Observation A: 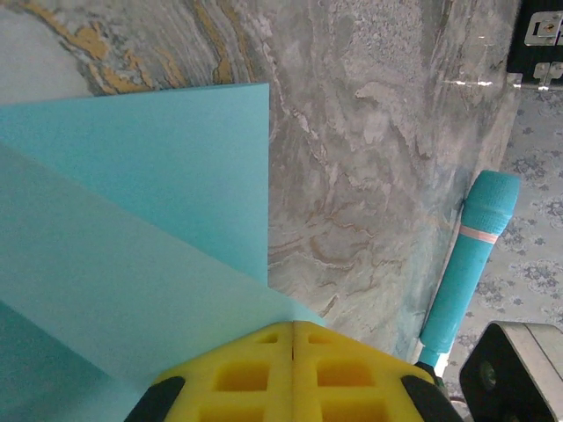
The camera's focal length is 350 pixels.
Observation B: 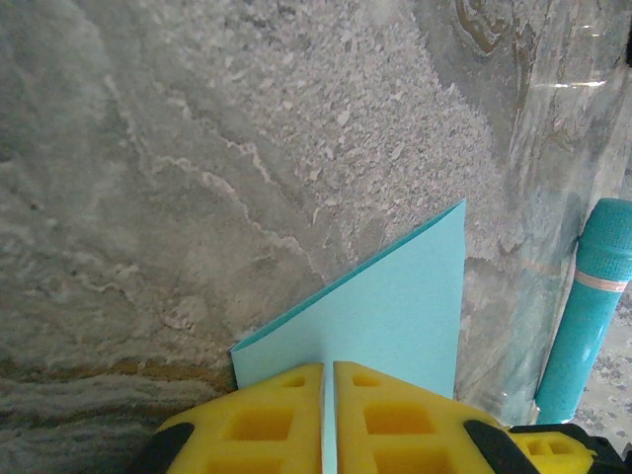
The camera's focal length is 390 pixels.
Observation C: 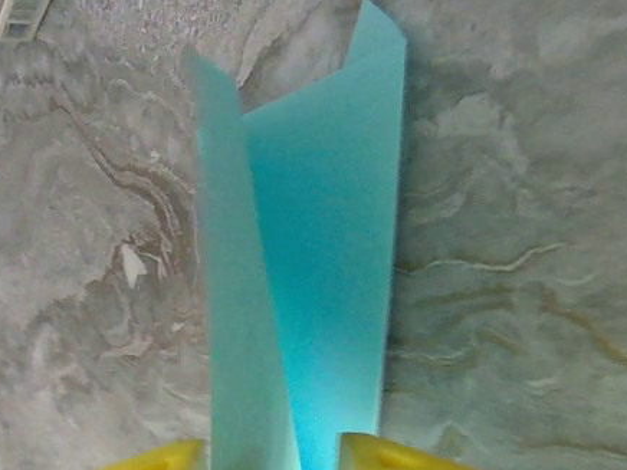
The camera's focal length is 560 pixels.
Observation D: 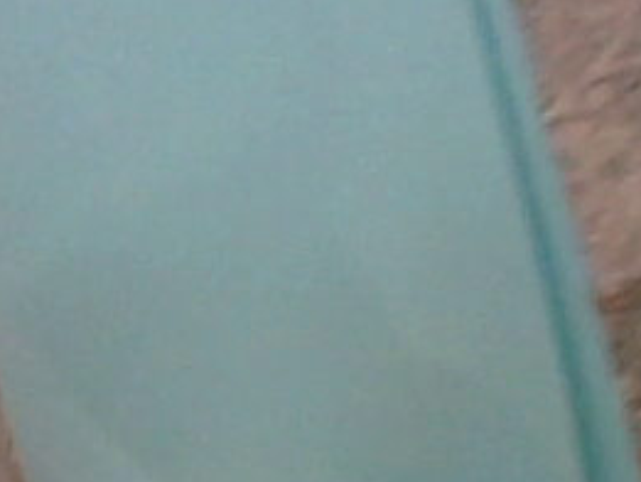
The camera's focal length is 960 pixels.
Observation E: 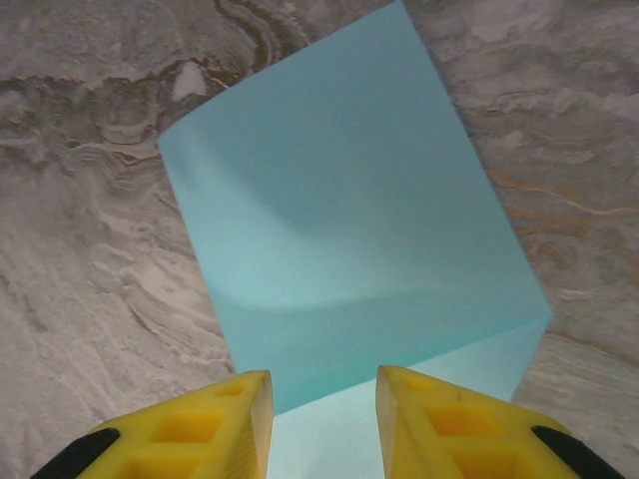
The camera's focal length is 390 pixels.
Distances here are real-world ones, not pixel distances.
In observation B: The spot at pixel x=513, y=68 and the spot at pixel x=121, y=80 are 5.4 inches apart.
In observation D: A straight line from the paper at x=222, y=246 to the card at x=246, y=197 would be 0.3 inches long.
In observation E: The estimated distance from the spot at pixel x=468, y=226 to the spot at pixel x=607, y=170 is 1.4 inches.
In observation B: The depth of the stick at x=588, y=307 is 12.5 inches.
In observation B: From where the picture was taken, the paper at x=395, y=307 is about 4.6 inches away.
